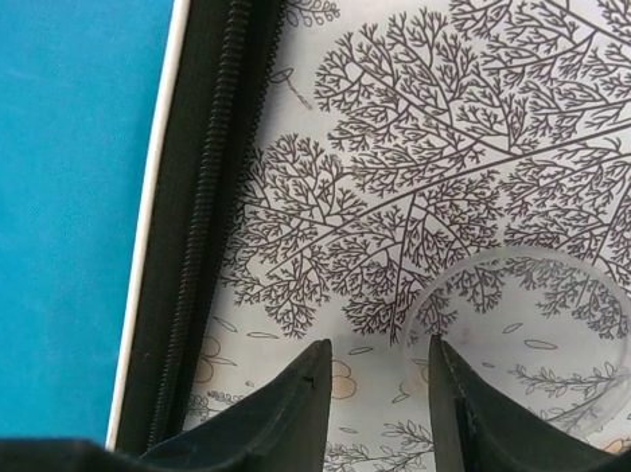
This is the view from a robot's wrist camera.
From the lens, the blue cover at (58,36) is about 107 mm away.
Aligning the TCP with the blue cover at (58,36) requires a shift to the left.
